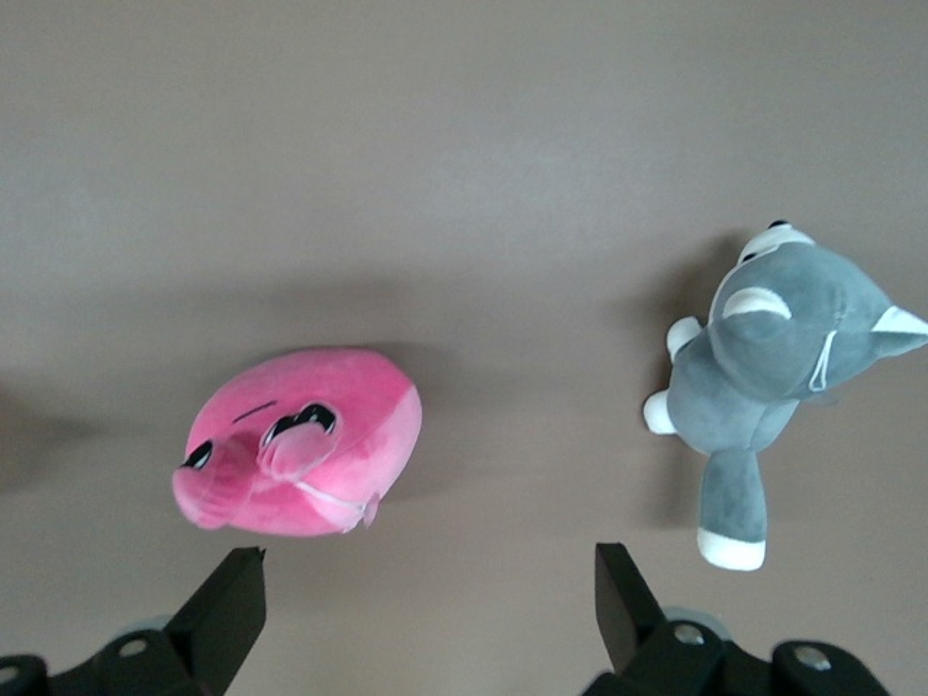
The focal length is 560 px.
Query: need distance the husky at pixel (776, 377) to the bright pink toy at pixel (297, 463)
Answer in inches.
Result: 13 inches
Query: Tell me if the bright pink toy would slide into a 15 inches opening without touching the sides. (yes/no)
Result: yes
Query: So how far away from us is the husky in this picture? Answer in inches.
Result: 16 inches
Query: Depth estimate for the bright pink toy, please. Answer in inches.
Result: 13 inches
